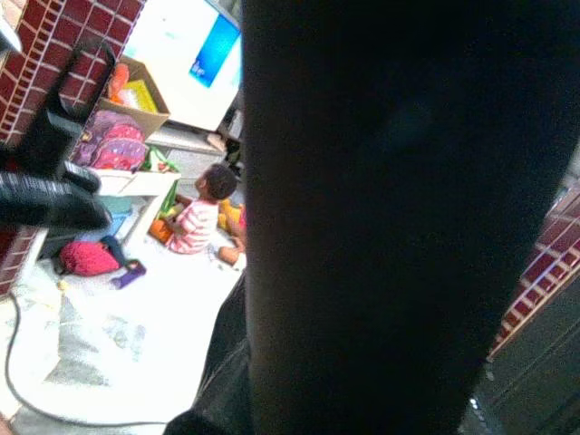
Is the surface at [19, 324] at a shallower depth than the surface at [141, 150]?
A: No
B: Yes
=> B
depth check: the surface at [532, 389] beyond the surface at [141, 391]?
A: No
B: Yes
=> A
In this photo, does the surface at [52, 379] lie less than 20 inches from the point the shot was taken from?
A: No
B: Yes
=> A
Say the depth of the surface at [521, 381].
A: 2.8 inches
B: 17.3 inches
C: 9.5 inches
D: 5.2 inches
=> B
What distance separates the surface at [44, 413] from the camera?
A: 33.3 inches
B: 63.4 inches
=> A
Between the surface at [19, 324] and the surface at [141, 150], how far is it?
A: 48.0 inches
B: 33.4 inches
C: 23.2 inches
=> C
